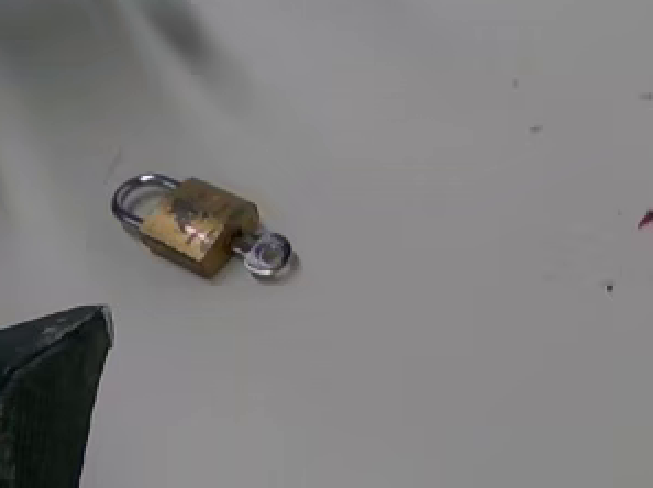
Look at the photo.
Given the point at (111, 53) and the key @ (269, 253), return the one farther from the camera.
the point at (111, 53)
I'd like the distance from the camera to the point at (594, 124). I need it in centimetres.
23.3 cm
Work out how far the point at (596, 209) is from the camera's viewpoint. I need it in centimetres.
21.4 cm
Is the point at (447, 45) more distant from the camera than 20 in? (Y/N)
N
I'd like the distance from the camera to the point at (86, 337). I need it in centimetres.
9.5 cm
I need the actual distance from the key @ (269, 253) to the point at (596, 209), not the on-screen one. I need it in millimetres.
82 mm
